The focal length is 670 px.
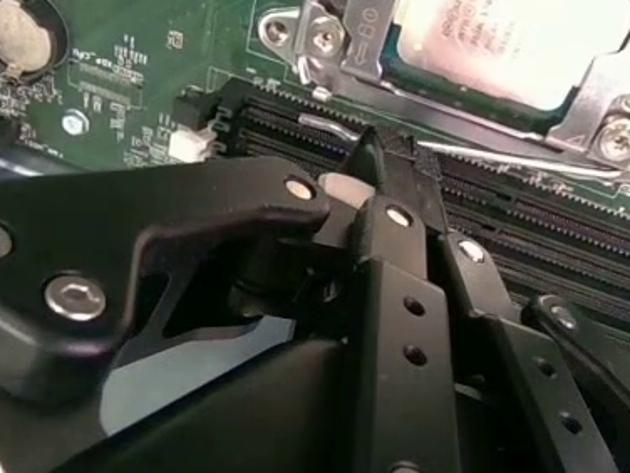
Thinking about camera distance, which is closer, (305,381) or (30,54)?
(305,381)

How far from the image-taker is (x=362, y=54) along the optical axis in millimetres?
147

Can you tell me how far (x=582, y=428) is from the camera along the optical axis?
0.274 feet

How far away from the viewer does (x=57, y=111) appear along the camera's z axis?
19.1cm

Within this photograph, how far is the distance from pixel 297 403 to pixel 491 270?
0.187ft

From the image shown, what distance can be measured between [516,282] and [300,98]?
0.076m

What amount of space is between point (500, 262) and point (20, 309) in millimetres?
134

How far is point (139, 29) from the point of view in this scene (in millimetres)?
167

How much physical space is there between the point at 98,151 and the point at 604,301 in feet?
0.483

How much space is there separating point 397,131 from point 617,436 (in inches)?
3.55

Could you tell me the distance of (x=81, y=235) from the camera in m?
0.079

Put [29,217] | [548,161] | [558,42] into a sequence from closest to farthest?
[29,217]
[558,42]
[548,161]

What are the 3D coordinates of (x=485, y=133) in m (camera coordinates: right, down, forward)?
(0.040, -0.025, 0.156)

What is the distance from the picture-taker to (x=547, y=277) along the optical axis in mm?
175

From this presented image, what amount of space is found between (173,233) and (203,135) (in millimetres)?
81

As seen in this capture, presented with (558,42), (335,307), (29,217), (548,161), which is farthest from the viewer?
(548,161)

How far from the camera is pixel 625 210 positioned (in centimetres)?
15.9

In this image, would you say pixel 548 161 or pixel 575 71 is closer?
pixel 575 71

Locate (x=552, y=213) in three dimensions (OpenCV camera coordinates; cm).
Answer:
(5.9, -0.6, 16.3)

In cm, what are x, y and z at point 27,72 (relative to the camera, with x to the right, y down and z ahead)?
(-7.6, -4.4, 17.8)

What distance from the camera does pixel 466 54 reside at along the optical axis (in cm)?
13.9

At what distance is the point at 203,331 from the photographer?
109 mm

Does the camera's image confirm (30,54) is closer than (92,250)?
No
